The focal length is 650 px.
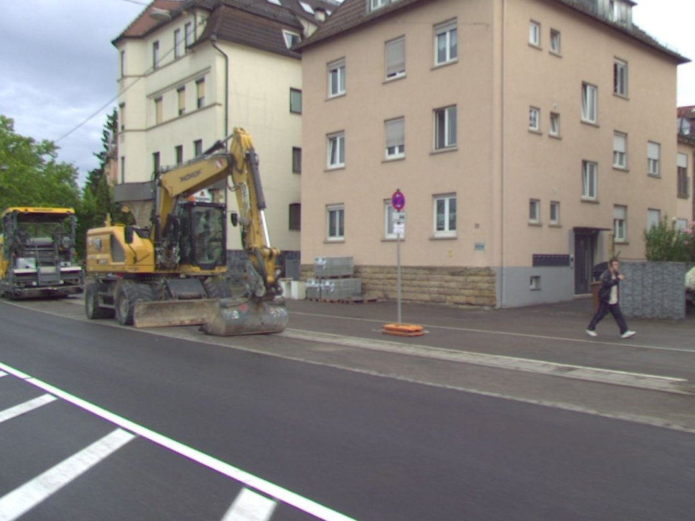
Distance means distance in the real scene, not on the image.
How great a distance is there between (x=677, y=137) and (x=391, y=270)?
14526 millimetres

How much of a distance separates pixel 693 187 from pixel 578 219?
47.9 ft

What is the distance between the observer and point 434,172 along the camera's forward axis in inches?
830

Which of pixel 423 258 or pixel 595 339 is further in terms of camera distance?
pixel 423 258

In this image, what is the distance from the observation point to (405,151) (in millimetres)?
22153

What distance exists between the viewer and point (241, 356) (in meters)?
11.7

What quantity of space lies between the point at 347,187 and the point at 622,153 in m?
10.7

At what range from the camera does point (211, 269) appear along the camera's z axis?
17808mm

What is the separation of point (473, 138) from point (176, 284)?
31.9ft

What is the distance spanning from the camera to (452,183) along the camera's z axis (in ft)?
66.9

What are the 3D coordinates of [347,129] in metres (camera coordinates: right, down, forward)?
(0.06, -4.87, 24.71)

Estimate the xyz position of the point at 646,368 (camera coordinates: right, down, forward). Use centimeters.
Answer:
(461, 162, 960)

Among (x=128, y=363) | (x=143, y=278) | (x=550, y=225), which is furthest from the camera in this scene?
(x=550, y=225)

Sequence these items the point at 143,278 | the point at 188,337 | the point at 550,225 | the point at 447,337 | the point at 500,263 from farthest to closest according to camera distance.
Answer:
1. the point at 550,225
2. the point at 500,263
3. the point at 143,278
4. the point at 188,337
5. the point at 447,337

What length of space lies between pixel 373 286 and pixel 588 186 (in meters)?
8.48

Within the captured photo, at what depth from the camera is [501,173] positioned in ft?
63.6

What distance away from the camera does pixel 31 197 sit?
53990 millimetres

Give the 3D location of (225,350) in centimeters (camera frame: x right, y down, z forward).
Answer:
(-234, 169, 1291)

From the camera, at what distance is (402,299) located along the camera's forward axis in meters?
22.1

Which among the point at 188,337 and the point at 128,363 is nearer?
the point at 128,363

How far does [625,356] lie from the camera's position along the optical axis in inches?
421

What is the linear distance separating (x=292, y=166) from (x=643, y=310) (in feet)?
77.8

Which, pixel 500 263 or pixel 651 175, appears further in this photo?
pixel 651 175
